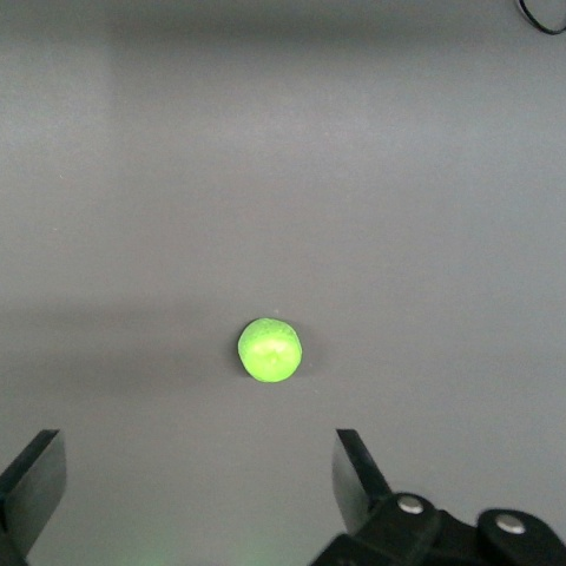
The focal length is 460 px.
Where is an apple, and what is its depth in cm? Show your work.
Pixel: (269, 349)
Endpoints: (255, 320), (285, 380)
Apparent span = √((285 − 255)² + (380 − 320)²) = 67 px
True span ≈ 8.0 cm
Distance from the camera = focal length × true span / apparent span = 460 × 8.0 / 67 = 54.9 cm
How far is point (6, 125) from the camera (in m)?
0.53
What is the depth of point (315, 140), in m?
0.53
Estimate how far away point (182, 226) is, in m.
0.56
